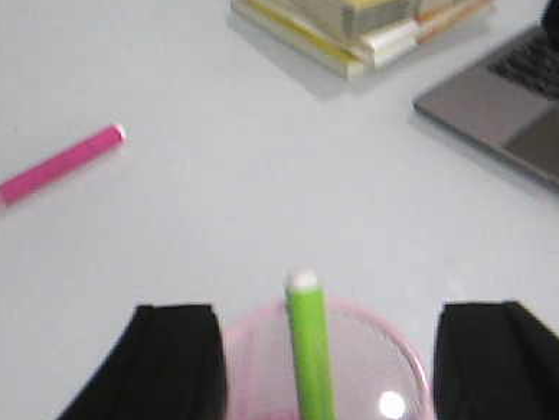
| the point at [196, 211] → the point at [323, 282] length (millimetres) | 100 |
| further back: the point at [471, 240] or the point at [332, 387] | point at [471, 240] |
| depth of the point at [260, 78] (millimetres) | 593 |
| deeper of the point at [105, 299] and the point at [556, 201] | point at [556, 201] |
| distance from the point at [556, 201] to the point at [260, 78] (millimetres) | 256 |
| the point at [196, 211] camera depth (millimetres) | 478 |
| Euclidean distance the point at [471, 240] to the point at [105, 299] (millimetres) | 238 |
